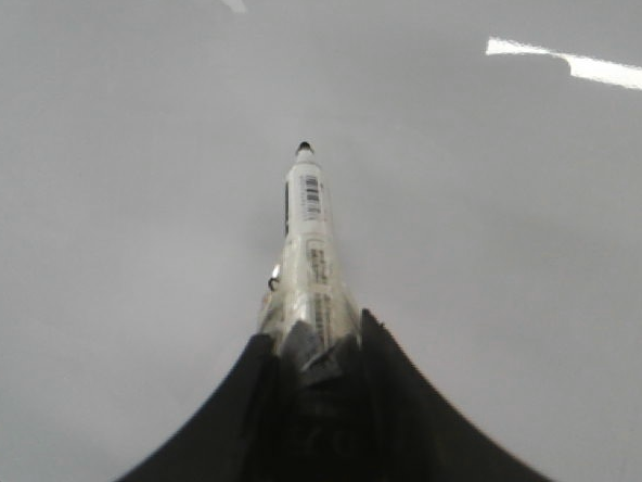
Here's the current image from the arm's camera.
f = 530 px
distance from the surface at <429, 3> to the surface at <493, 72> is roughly 4.1 cm
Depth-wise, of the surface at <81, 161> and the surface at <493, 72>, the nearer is the surface at <493, 72>.
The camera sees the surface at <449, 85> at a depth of 23.5 cm.
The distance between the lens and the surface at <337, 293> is 15.9 cm.
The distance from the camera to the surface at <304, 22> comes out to 24.8 cm.
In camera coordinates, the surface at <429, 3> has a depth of 23.1 cm.
